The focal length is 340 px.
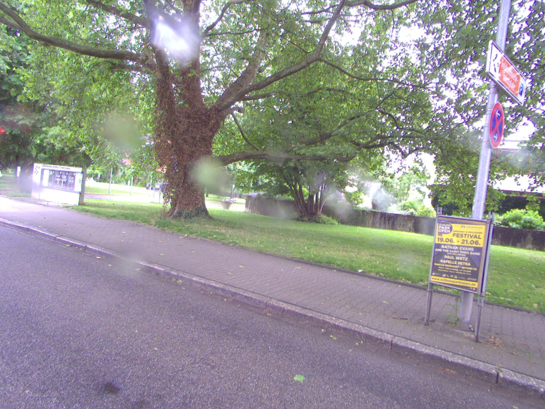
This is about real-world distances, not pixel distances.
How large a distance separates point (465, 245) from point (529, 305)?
2.95 metres

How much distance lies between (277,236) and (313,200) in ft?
47.0

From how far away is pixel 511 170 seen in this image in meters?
13.1

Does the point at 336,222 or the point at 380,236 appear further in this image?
the point at 336,222

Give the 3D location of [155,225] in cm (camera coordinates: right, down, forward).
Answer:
(-403, 70, 1201)

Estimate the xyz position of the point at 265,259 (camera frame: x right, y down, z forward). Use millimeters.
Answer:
(-160, 1322, 8426)

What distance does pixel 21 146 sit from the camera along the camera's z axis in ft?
97.1

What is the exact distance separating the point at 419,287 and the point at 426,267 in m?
2.19

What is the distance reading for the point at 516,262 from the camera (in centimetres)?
1209

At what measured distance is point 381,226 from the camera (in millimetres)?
25244

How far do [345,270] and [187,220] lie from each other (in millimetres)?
7691

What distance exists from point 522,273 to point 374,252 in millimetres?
4421

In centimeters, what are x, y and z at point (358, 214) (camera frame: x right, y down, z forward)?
(681, 77, 2605)

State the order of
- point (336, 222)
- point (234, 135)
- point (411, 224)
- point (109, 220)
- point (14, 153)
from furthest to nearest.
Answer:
point (14, 153) > point (336, 222) > point (411, 224) > point (234, 135) > point (109, 220)

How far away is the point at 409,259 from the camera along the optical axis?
32.4 ft

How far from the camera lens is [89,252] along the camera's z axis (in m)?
8.04

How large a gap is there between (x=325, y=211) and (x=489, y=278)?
919 inches

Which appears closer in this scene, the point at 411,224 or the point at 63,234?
the point at 63,234

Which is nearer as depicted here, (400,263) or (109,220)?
(400,263)

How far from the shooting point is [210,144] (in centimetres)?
1428

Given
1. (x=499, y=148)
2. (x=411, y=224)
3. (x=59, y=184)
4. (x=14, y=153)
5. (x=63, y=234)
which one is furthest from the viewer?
(x=14, y=153)

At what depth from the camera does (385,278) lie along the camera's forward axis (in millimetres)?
7133

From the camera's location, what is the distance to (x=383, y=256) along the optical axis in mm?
9723
